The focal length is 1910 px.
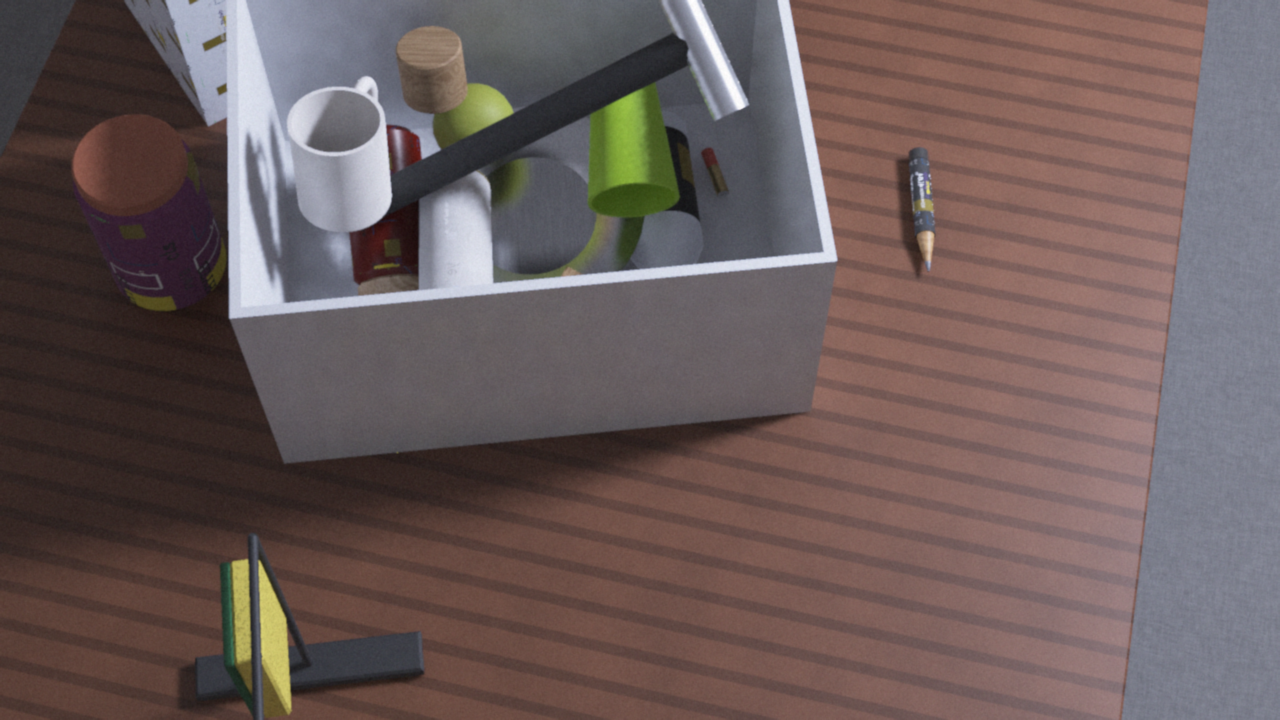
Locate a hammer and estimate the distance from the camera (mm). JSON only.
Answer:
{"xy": [584, 100], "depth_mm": 1339}

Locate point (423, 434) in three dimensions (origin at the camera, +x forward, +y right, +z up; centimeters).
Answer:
(142.3, -16.1, -5.5)

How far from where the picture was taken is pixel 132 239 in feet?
4.603

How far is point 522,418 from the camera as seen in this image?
1418 millimetres

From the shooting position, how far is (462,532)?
4.635ft

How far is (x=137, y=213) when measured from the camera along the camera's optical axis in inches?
54.35

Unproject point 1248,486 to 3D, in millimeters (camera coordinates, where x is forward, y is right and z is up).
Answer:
(2353, 748, -155)

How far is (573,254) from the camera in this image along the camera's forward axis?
148.1 cm

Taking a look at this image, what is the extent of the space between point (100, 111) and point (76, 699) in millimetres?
510

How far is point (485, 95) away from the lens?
145.5 centimetres

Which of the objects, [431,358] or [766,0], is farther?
[766,0]

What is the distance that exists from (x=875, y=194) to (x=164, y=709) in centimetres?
68.1

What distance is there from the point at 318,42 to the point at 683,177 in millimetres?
299

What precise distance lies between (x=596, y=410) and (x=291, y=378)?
0.231 meters

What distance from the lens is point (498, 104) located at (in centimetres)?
145.7

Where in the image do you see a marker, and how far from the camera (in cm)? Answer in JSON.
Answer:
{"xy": [922, 202], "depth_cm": 153.2}

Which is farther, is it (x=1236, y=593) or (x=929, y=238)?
(x=1236, y=593)

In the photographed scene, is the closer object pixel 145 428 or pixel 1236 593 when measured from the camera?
pixel 145 428

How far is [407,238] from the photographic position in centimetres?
142.7
